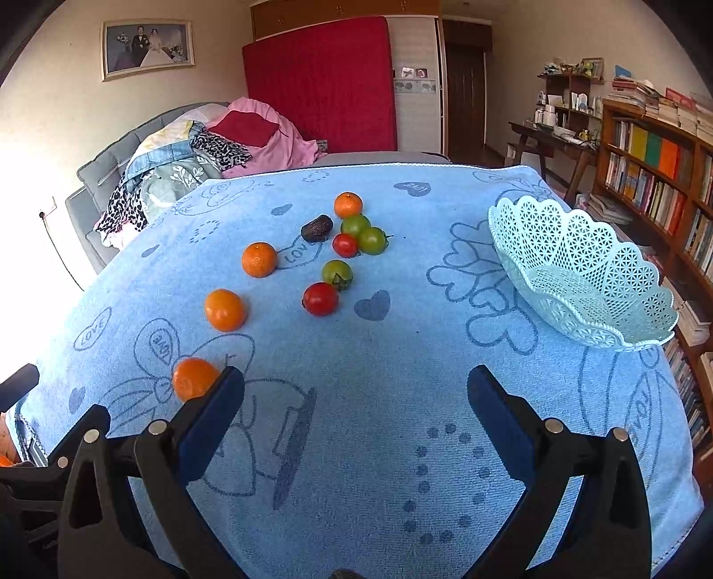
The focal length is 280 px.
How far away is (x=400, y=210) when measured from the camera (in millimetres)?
372

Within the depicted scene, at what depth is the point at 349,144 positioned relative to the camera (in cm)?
283.3

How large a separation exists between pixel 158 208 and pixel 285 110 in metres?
2.588

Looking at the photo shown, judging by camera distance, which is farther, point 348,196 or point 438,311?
point 348,196

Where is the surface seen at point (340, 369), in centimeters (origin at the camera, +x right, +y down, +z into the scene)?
(-1.0, 5.7, 19.7)

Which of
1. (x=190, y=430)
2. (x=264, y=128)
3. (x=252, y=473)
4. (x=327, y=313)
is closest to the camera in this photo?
(x=190, y=430)

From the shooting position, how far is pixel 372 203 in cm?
39.5

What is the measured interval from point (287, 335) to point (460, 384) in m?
0.143

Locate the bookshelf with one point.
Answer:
(655, 178)

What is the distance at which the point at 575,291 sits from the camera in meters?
0.211

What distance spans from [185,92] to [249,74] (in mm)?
1214

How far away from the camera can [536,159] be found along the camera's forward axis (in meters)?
2.107

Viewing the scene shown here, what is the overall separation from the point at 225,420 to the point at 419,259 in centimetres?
24.5

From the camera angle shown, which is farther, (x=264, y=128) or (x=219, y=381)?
(x=264, y=128)

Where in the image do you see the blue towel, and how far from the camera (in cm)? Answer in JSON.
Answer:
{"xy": [379, 365], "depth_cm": 19.7}

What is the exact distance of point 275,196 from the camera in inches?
17.80

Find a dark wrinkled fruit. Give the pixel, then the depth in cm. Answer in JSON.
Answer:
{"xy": [317, 228], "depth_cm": 31.2}

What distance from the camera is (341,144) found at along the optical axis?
9.331 feet

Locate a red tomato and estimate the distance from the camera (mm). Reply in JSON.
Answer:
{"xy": [320, 299], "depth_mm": 228}

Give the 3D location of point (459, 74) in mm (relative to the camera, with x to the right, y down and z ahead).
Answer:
(2019, -4129, 3678)

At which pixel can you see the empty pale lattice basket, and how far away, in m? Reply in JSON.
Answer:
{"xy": [579, 285], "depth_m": 0.218}

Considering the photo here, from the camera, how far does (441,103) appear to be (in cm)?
266.9
